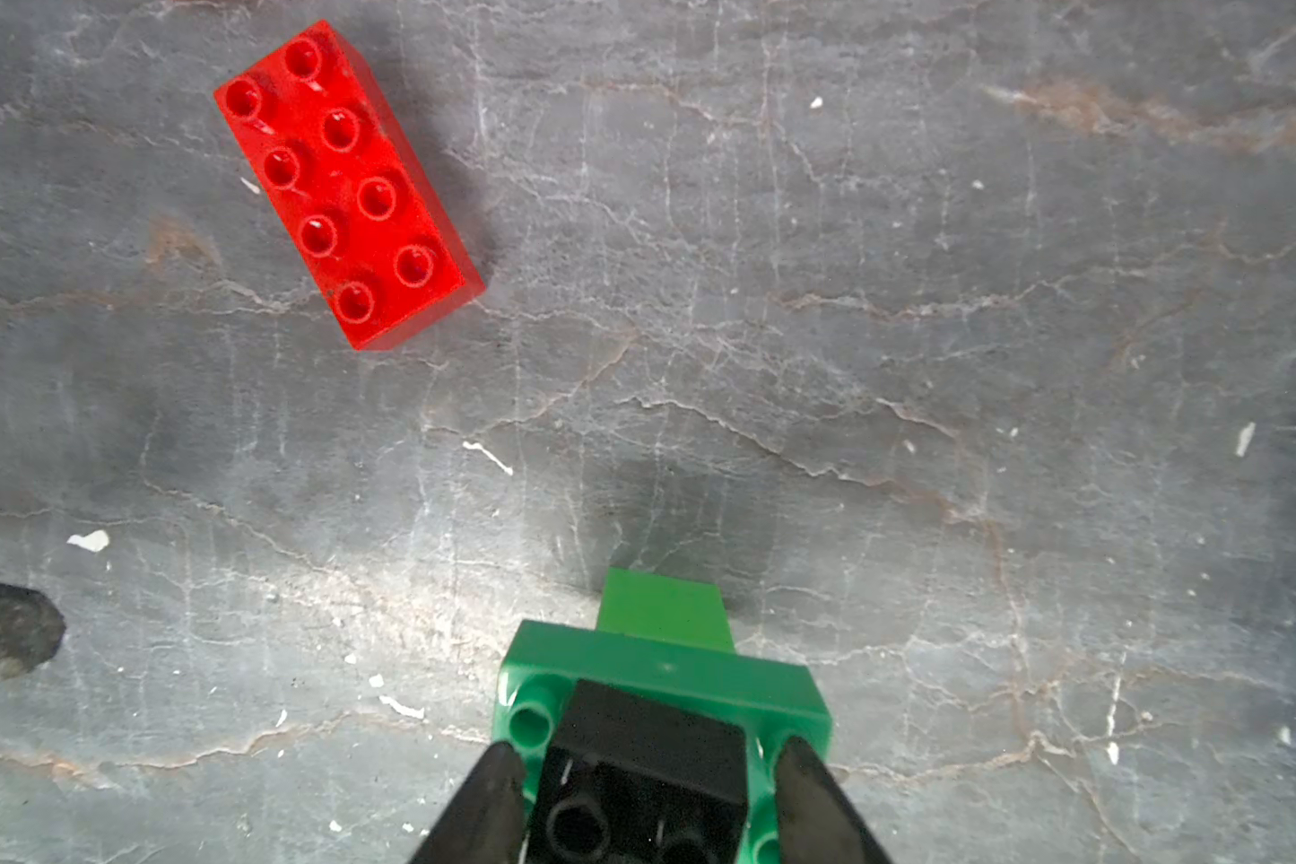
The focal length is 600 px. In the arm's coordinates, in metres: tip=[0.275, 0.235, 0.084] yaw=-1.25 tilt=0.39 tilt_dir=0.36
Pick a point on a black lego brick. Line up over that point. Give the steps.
Black lego brick: pixel (644, 801)
Where the gripper would land: (651, 768)
Gap right in the picture ≈ -0.001 m
Gap up in the picture ≈ -0.002 m
Picture right, in the arm's axes = (cos(yaw), sin(yaw)) = (cos(-1.25), sin(-1.25)) = (0.315, -0.949)
Picture up, in the arm's axes = (-sin(yaw), cos(yaw)) = (0.949, 0.315)
Move = gap right × picture right + gap up × picture up = -0.001 × (0.315, -0.949) + (-0.002) × (0.949, 0.315) = (-0.002, 0.000) m
Target = tip + move = (0.275, 0.235) + (-0.002, 0.000) = (0.273, 0.235) m
Length of the move = √((-0.002)² + 0.000²) = 0.002 m
Lined up before the move (within 0.02 m)? 0.002 < 0.02, so yes
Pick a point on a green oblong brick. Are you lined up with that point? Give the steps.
Green oblong brick: pixel (662, 662)
Where the gripper would land: (651, 768)
Gap right in the picture ≈ 0.002 m
Gap up in the picture ≈ 0.006 m
Picture right, in the arm's axes = (cos(yaw), sin(yaw)) = (cos(-1.25), sin(-1.25)) = (0.315, -0.949)
Picture up, in the arm's axes = (-sin(yaw), cos(yaw)) = (0.949, 0.315)
Move = gap right × picture right + gap up × picture up = 0.002 × (0.315, -0.949) + 0.006 × (0.949, 0.315) = (0.006, 0.000) m
Target = tip + move = (0.275, 0.235) + (0.006, 0.000) = (0.281, 0.235) m
Length of the move = √(0.006² + 0.000²) = 0.006 m
Lined up (within 0.02 m)? 0.006 < 0.02, so yes
